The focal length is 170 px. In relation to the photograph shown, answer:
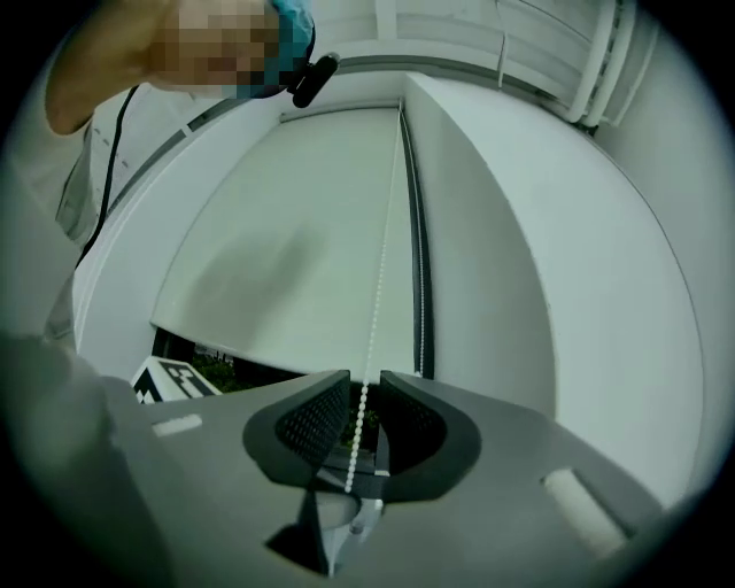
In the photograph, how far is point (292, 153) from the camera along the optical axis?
507 mm

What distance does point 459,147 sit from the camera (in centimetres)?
16.8

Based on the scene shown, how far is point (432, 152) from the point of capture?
11.73 inches

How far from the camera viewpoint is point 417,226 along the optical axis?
35.6cm

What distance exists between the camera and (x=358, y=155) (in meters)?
0.47

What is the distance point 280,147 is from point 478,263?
81.8 centimetres

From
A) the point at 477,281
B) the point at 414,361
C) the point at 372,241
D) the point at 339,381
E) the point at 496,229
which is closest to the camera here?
the point at 339,381

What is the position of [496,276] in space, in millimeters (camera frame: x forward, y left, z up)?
(122, -103, 11)

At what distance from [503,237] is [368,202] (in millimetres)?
333

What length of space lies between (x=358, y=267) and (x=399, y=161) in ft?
1.27

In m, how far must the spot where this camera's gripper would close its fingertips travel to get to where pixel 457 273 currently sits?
0.17

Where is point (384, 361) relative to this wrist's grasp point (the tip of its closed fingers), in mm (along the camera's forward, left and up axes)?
(149, -30, -57)

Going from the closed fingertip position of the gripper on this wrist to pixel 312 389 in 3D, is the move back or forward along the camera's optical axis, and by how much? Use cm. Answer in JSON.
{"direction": "back", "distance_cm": 3.1}

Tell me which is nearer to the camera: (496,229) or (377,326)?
(496,229)

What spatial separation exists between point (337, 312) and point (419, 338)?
14.3 cm

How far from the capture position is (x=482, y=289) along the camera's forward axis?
14.4 cm

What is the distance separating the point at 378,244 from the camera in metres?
0.34

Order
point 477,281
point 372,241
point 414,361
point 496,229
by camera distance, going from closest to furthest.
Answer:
1. point 496,229
2. point 477,281
3. point 414,361
4. point 372,241

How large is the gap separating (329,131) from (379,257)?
68.1 cm

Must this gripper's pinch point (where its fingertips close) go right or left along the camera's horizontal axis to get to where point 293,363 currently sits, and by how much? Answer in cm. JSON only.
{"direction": "left", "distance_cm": 11.4}

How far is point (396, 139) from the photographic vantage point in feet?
1.69

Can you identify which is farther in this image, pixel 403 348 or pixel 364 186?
pixel 364 186

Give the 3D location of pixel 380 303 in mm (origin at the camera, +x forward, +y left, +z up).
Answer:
(291, -19, -23)

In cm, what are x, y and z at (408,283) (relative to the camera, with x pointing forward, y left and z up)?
(30.5, -6.9, 1.3)

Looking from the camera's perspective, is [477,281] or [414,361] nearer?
[477,281]

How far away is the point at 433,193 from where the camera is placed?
0.32m

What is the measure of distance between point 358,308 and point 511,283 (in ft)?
0.73
